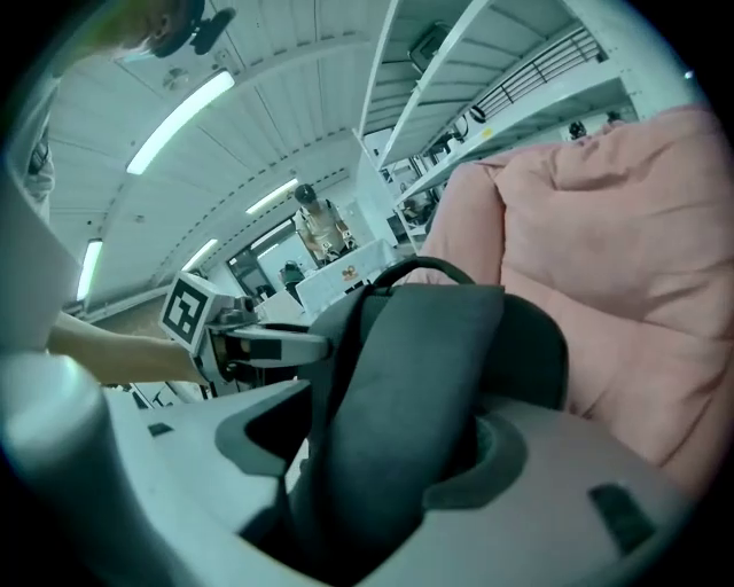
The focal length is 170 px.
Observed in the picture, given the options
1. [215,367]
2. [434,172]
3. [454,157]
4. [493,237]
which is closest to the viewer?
[215,367]

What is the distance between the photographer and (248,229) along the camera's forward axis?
409.8 cm

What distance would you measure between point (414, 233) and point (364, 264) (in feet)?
2.54

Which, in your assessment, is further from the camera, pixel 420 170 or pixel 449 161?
pixel 420 170

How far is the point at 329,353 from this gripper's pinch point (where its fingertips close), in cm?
5.9

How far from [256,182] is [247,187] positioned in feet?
0.66

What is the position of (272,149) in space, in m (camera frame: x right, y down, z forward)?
(-1.541, -2.347, 2.081)

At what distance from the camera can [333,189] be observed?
4.16 metres

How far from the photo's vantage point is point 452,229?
30.1 cm

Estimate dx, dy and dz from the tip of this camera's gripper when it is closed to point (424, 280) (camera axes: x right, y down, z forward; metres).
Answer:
(0.121, -0.083, 0.231)

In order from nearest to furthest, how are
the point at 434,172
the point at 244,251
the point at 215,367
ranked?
the point at 215,367 → the point at 434,172 → the point at 244,251

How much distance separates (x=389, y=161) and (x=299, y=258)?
3756mm

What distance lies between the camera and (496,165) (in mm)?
245

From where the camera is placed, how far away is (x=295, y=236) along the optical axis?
4.46m

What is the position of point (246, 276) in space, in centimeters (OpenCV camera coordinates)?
(-351.6, -53.2, 436.8)

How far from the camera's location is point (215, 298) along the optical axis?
13.9cm

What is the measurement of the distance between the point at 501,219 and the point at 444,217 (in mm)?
110

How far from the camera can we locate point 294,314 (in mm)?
2725

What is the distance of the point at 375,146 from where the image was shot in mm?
4242

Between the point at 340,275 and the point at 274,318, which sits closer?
the point at 340,275

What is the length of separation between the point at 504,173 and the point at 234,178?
141.92 inches

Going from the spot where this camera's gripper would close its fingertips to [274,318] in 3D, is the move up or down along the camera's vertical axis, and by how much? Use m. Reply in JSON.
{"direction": "down", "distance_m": 0.260}

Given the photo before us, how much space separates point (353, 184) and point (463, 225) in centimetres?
495.6

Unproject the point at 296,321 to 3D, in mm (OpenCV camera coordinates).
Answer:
(-1187, 435, 2725)

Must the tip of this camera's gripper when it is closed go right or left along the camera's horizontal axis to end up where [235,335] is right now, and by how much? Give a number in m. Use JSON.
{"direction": "left", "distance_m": 0.119}

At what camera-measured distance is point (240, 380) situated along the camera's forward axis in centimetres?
15.7

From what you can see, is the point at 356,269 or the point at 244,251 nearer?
the point at 356,269
